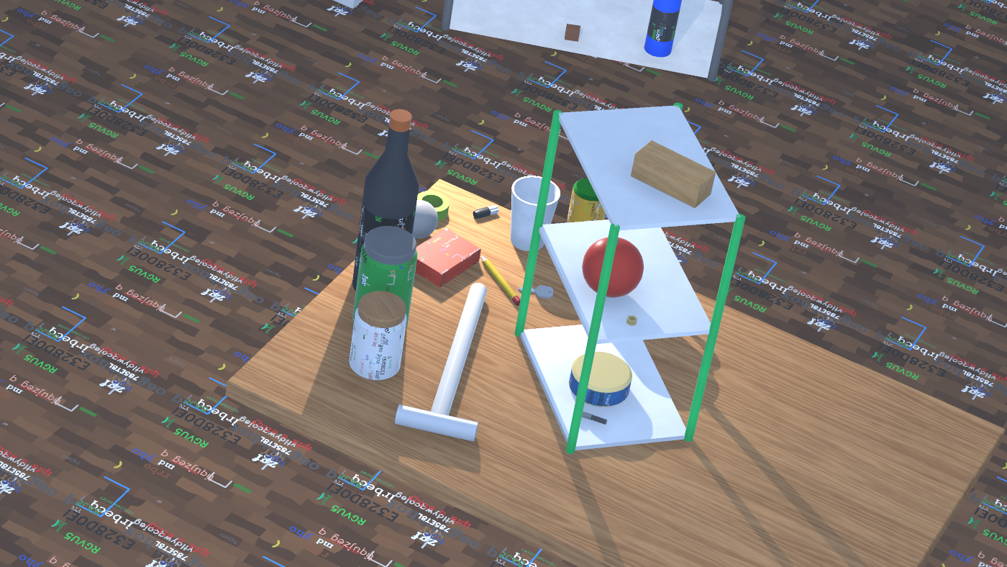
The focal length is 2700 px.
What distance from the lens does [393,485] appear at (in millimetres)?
4737

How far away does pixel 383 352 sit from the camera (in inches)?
145.58

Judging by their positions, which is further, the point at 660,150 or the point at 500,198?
the point at 500,198

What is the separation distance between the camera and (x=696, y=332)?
11.808 feet

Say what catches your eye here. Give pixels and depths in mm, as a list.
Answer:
- box (445,257): 3930 mm
- block (672,174): 3481 mm

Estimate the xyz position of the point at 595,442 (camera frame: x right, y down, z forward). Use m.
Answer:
(0.125, 0.216, 3.686)

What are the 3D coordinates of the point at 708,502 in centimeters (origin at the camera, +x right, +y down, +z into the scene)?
(27.5, 29.4, 363.3)

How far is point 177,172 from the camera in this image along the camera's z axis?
5.354m

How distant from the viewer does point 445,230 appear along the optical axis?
156.64 inches

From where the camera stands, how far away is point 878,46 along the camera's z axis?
19.865ft

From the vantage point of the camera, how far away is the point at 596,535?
11.661 ft

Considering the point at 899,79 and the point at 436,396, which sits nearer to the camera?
the point at 436,396

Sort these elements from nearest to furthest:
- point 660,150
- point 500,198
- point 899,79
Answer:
point 660,150, point 500,198, point 899,79

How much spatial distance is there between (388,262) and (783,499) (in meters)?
0.628

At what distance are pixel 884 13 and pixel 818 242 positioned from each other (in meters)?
0.921

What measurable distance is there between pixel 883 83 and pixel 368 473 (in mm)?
1778

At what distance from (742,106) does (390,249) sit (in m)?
2.205

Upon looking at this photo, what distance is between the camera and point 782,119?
5.780 meters
